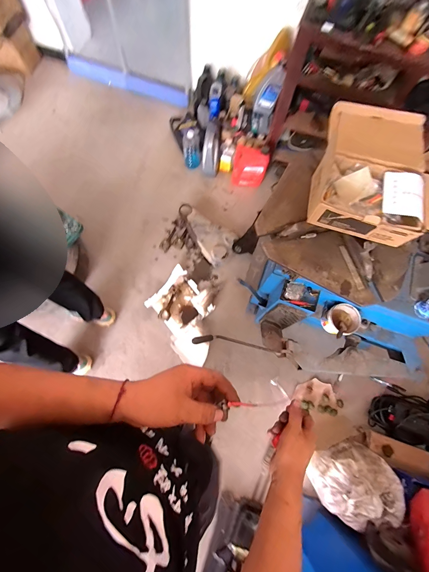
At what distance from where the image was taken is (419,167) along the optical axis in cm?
75.1

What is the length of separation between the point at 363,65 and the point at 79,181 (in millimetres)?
1662

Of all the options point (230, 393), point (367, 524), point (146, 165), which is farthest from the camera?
point (146, 165)

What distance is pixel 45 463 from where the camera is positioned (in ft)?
0.88

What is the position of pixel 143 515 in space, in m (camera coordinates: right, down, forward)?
(-0.072, 0.233, 0.264)

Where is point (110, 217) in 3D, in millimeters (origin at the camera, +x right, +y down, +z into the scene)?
(-657, -433, 1639)

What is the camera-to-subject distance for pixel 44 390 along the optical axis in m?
0.31

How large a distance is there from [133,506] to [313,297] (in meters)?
0.94

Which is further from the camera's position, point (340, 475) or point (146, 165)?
point (146, 165)

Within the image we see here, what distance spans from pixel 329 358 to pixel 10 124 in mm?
2518

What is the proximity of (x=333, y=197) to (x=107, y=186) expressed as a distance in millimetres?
1451

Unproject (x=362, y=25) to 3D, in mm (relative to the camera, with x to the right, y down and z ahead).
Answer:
(591, -1039, 1035)

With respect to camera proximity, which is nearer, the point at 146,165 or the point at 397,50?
the point at 397,50

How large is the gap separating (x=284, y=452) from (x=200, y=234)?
50.21 inches

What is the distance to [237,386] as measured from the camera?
1390 mm

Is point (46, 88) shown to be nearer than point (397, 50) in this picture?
No

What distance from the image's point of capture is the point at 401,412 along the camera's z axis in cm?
124.7

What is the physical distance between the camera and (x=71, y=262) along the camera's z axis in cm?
131.4

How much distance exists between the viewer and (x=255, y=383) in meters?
1.39

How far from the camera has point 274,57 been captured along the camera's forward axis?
139.8 centimetres

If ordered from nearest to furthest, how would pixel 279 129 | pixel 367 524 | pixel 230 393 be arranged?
pixel 230 393 < pixel 367 524 < pixel 279 129

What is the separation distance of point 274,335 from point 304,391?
0.46m

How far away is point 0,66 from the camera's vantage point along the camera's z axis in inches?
70.47
